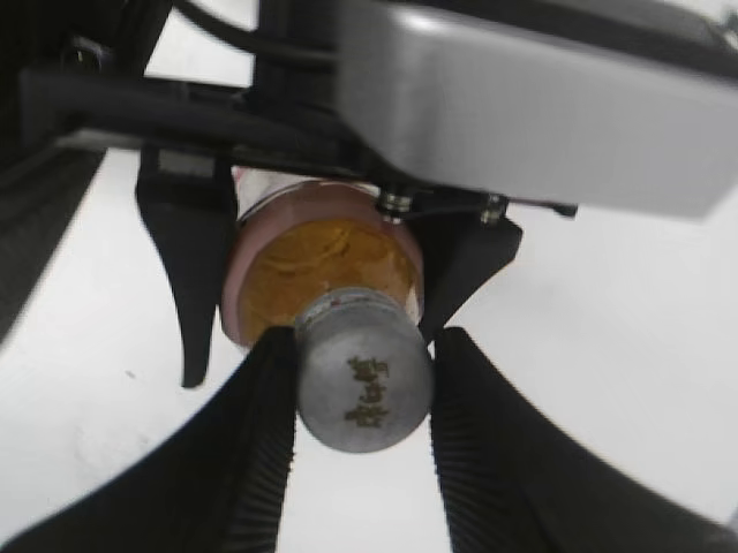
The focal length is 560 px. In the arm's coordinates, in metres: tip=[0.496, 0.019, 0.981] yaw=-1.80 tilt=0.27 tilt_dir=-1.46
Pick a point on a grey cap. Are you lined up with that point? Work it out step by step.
Grey cap: pixel (364, 391)
Spot straight below the gripper: (366, 373)
Gap right in the picture ≈ -0.004 m
Gap up in the picture ≈ 0.004 m
Picture right, in the arm's axes = (cos(yaw), sin(yaw)) = (cos(-1.80), sin(-1.80)) = (-0.227, -0.974)
Picture up, in the arm's axes = (-sin(yaw), cos(yaw)) = (0.974, -0.227)
Move = gap right × picture right + gap up × picture up = -0.004 × (-0.227, -0.974) + 0.004 × (0.974, -0.227) = (0.005, 0.003) m
New position = tip + move = (0.496, 0.019) + (0.005, 0.003) = (0.501, 0.022) m
Length of the move = √(0.005² + 0.003²) = 0.006 m
Lined up (within 0.02 m)? 0.006 < 0.02, so yes
